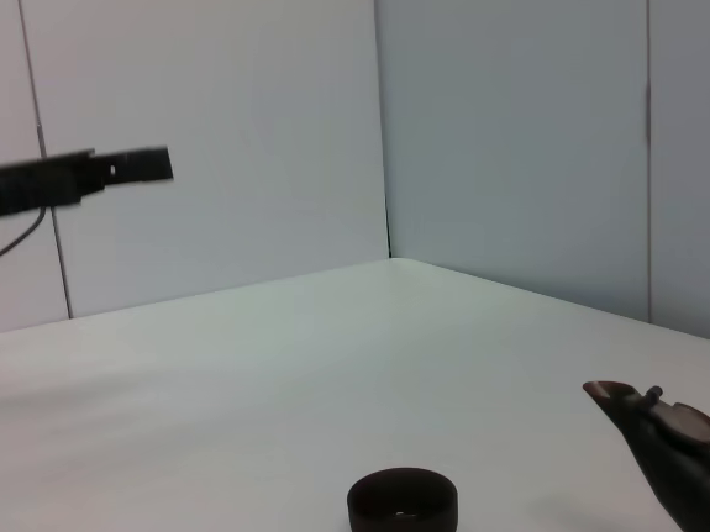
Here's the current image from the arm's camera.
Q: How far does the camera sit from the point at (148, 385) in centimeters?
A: 58.8 cm.
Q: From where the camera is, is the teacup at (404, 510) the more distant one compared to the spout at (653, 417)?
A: Yep.
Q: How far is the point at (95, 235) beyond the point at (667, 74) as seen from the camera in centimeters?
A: 18.6 cm.
